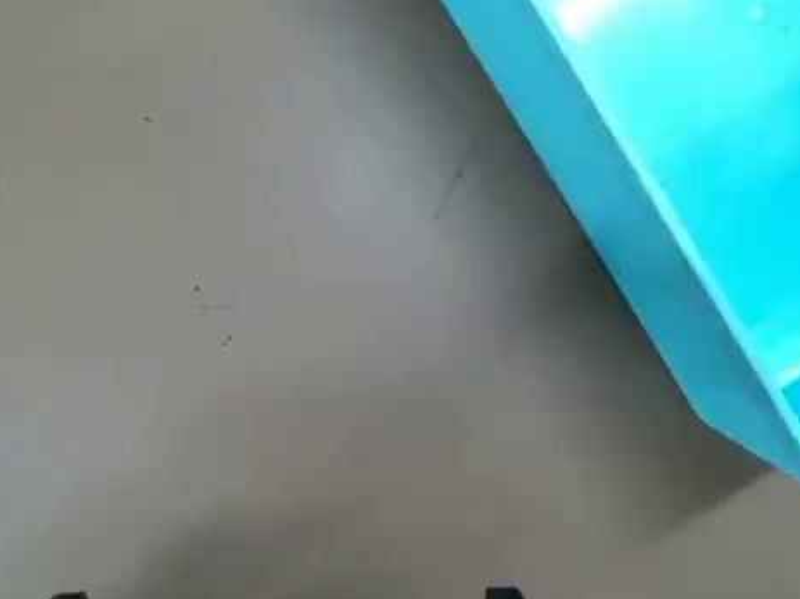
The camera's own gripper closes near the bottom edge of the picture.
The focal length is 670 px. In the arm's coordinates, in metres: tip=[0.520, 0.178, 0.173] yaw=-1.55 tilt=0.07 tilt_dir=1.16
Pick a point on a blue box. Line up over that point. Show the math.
Blue box: pixel (692, 88)
Going straight down, the gripper lands at: (334, 445)
Gap right in the image ≈ 0.158 m
Gap up in the image ≈ 0.159 m
Image right, in the arm's axes = (cos(yaw), sin(yaw)) = (cos(-1.55), sin(-1.55)) = (0.021, -1.000)
Image up, in the arm's axes = (-sin(yaw), cos(yaw)) = (1.000, 0.021)
Move = gap right · image right + gap up · image up = 0.158 · (0.021, -1.000) + 0.159 · (1.000, 0.021) = (0.162, -0.155) m
Goal = tip + move = (0.520, 0.178) + (0.162, -0.155) = (0.682, 0.023) m
Length of the move = √(0.162² + (-0.155)²) = 0.224 m
Lined up to begin with (within 0.02 m)? 0.224 ≥ 0.02, so no
